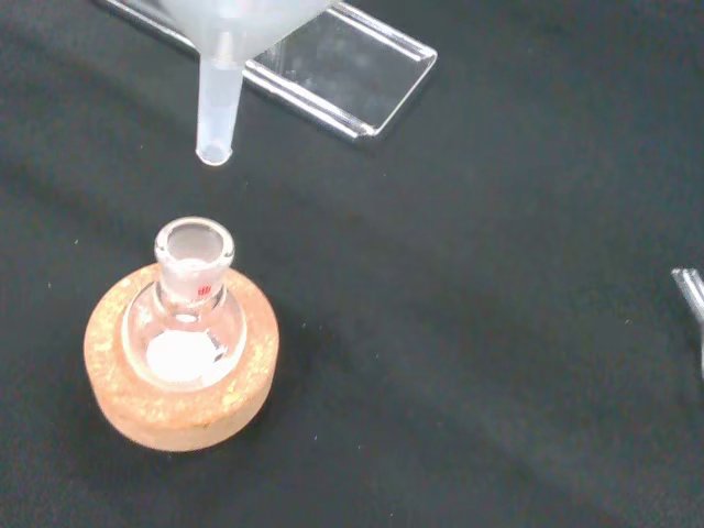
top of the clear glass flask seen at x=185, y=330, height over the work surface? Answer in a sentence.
It reaches 3.6 inches.
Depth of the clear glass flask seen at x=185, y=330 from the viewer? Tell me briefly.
About 10.5 inches.
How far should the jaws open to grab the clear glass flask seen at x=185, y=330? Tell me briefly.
Close to 1.7 inches.
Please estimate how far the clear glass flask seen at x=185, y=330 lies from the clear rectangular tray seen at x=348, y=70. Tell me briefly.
Roughly 9.4 inches in a straight line.
